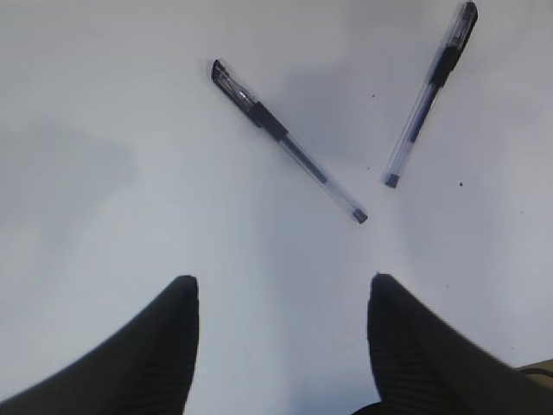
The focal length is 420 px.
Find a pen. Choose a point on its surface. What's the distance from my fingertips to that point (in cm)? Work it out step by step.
Where the fingertips would meet: at (284, 305), depth ~ 12.0 cm
Pen: at (229, 84), depth ~ 29.3 cm
Ahead = object depth - fingertip depth = 29.3 - 12.0 = 17.3 cm
Right of the fingertips ~ -3.5 cm
Down from the fingertips ~ -10.7 cm
Straight-line distance = sqrt(ahead**2 + right**2 + down**2) = sqrt(17.3**2 + (-3.5)**2 + (-10.7)**2) = 20.6 cm
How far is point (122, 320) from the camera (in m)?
0.285
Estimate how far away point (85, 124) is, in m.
0.282
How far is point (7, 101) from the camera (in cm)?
27.5
